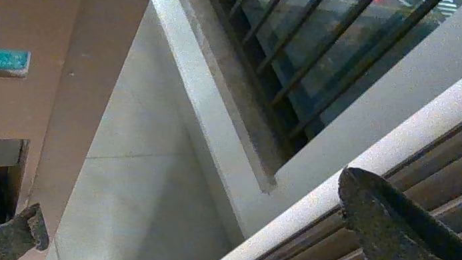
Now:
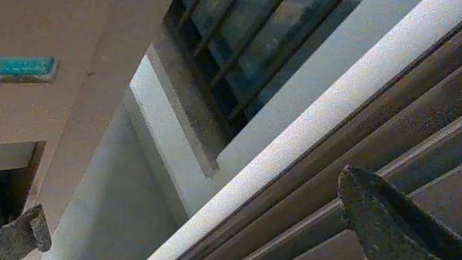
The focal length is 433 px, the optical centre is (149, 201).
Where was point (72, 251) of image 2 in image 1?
[125, 256]
